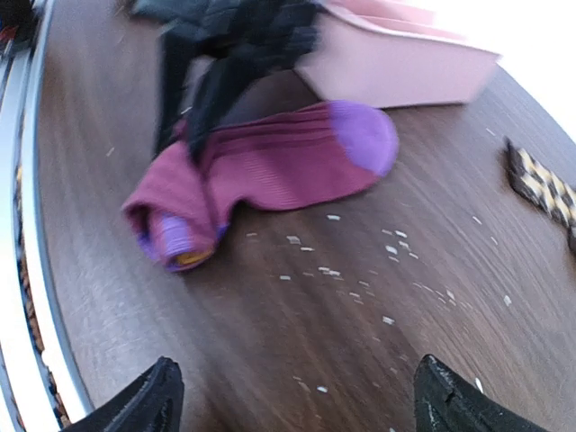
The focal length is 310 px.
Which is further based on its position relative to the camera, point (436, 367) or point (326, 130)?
point (326, 130)

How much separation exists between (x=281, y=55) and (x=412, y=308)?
156 mm

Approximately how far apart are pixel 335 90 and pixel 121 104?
17.3 centimetres

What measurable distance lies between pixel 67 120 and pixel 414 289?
10.93 inches

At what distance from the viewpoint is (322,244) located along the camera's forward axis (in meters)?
0.173

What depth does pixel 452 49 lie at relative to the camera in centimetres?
20.5

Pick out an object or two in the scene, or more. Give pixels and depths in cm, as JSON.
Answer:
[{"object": "sock", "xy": [261, 166], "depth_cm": 18.9}]

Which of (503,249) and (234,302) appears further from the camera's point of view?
(503,249)

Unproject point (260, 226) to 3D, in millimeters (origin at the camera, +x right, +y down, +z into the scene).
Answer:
(-18, 7, 172)

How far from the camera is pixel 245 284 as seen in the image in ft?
0.499

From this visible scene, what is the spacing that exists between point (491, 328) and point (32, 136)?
0.362 m

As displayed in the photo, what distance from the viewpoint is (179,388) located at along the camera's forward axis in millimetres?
91

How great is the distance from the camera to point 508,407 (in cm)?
13.3

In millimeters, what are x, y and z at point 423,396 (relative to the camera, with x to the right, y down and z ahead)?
(44, 61, 83)

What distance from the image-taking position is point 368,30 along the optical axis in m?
0.172

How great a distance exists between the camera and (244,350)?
13.4 cm

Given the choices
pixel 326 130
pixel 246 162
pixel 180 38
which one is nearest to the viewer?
pixel 180 38

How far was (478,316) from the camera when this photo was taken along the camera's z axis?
0.541 feet
